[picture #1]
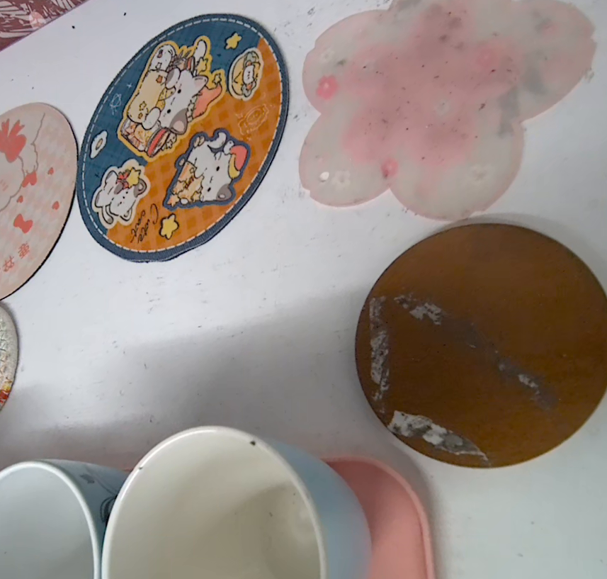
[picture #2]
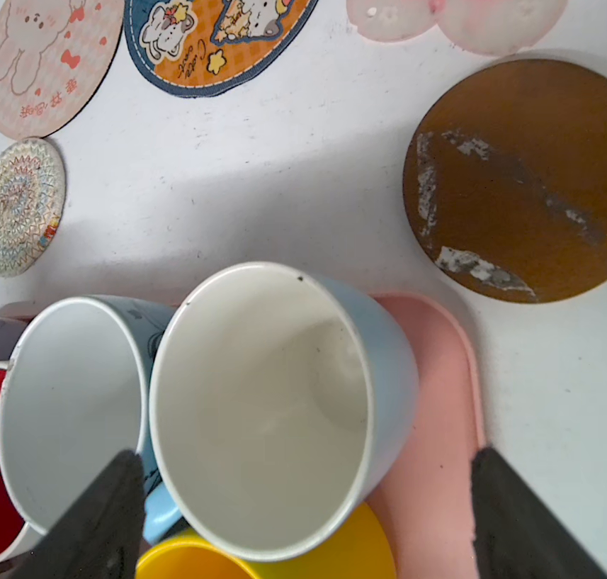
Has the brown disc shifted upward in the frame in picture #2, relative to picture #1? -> yes
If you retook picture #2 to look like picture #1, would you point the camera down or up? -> up
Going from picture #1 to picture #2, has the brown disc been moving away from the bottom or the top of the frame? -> the bottom
